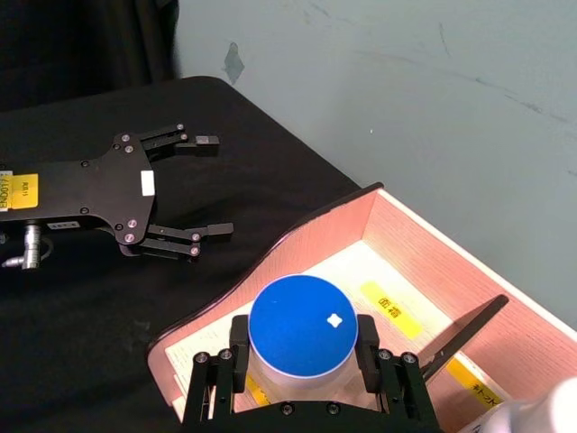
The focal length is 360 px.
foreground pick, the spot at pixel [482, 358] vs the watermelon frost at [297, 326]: the watermelon frost at [297, 326]
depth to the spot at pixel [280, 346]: 0.14 metres
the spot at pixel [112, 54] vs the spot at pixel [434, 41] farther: the spot at pixel [112, 54]
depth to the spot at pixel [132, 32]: 0.73 metres
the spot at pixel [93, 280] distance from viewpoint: 0.35 metres
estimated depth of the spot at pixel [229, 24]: 0.62 metres
